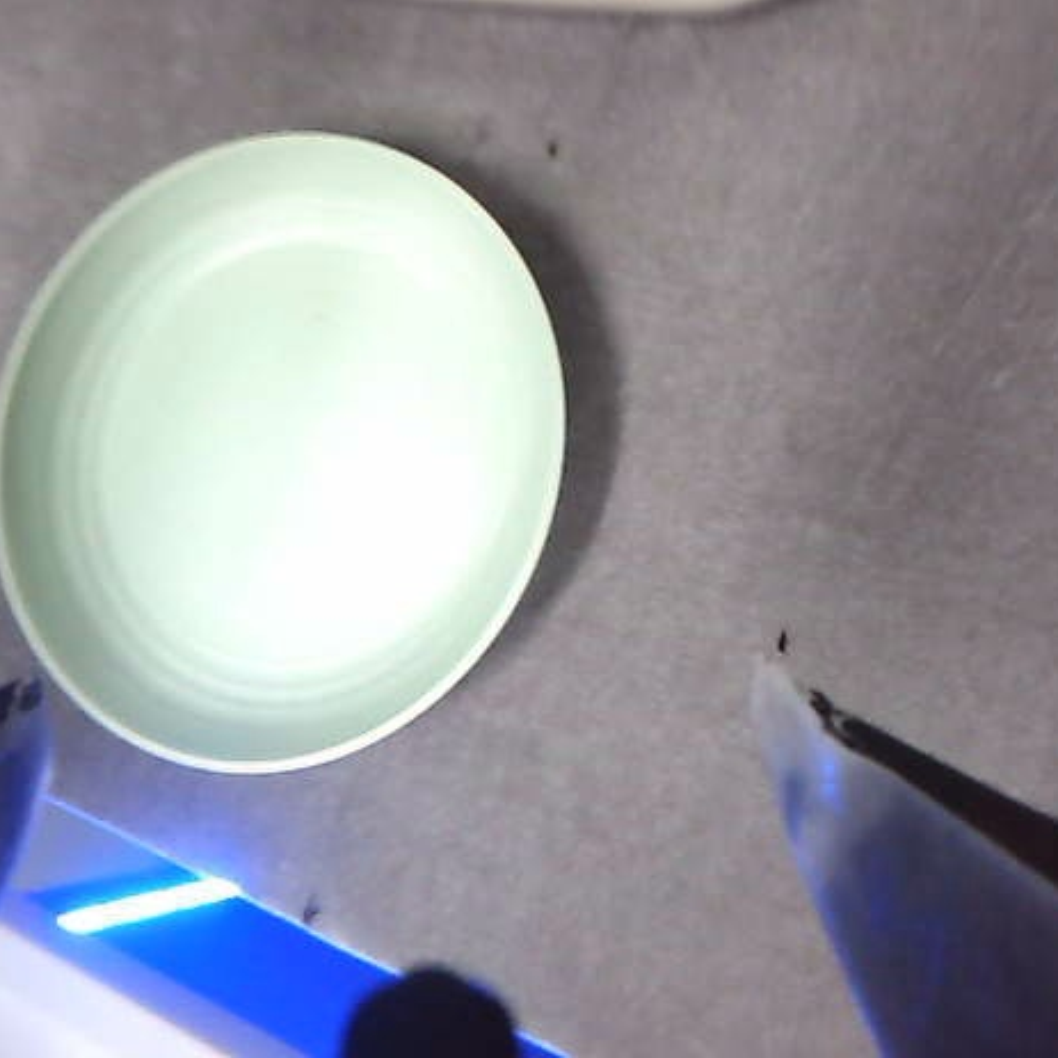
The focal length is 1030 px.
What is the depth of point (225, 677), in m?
0.328
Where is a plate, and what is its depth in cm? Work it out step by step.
Position in the image: (275, 439)
Opposite edges: (276, 135), (276, 768)
Span in the image = 768 − 135 = 633 px
Actual span ≈ 19.5 cm
Distance = focal length × actual span ÷ span in the image = 1030 × 19.5 ÷ 633 = 31.7 cm
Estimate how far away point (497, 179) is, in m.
0.323
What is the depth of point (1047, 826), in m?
0.095
